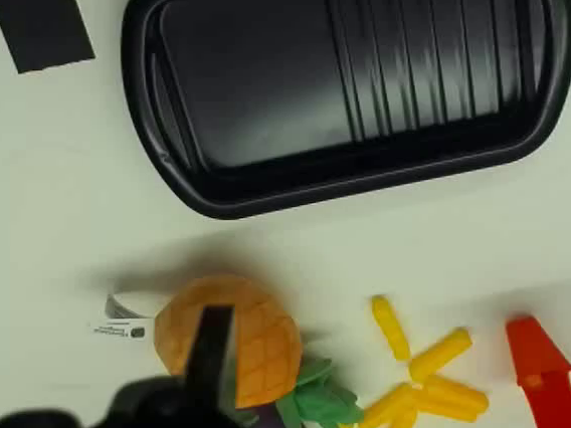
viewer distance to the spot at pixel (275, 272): 21 in
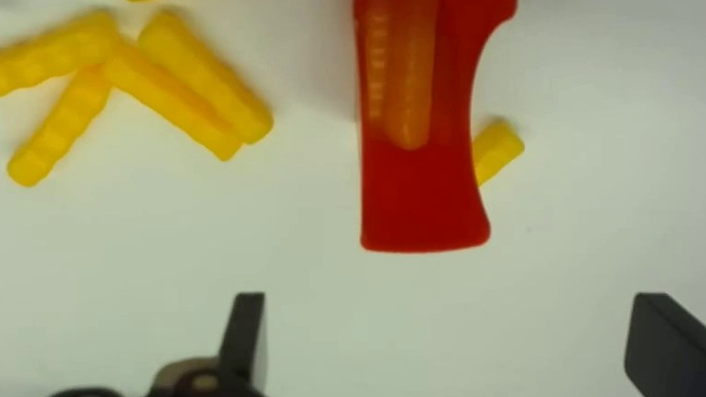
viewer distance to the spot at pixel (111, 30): 8 in
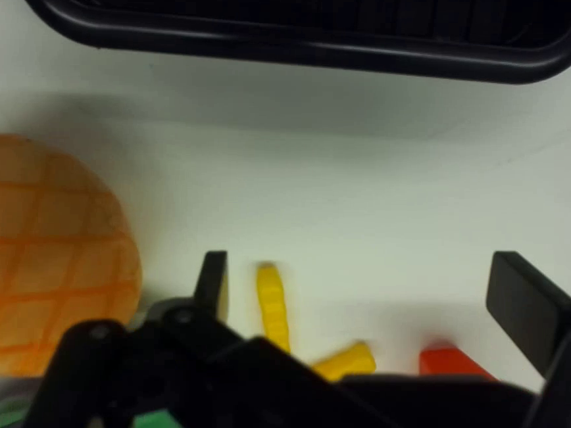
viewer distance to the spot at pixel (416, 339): 10 in
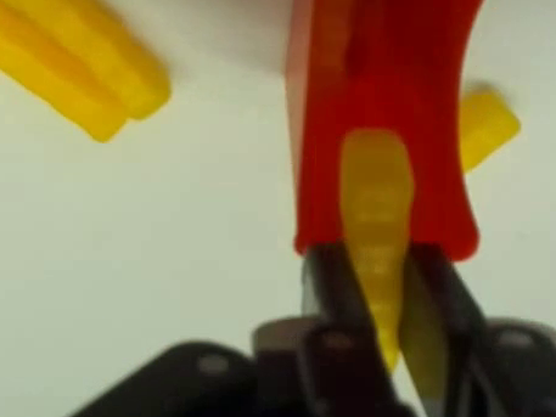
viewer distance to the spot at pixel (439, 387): 6 in
